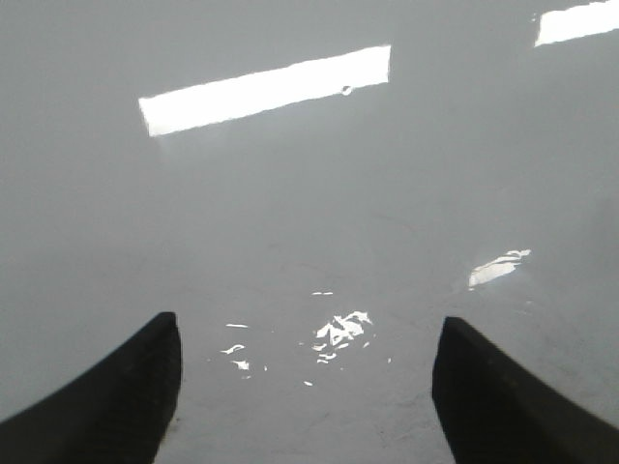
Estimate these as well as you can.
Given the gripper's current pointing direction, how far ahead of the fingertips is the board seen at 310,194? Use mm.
135 mm.

